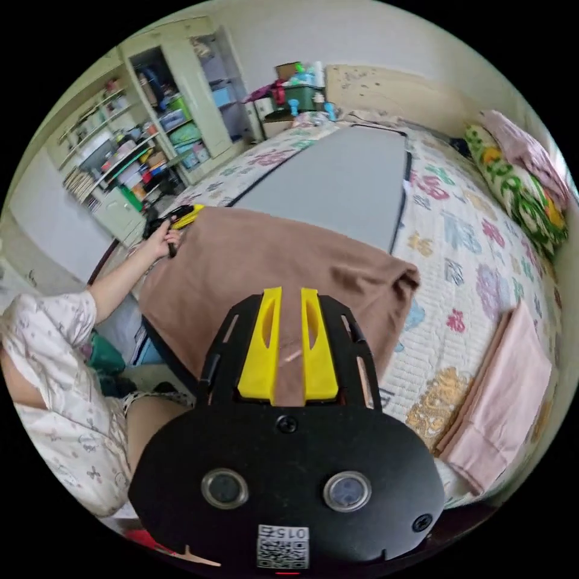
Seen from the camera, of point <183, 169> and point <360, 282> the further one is point <183, 169>.
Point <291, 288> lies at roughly 34 centimetres from the camera.
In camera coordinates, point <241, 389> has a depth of 6 centimetres.
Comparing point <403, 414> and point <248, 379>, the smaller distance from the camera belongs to point <248, 379>.
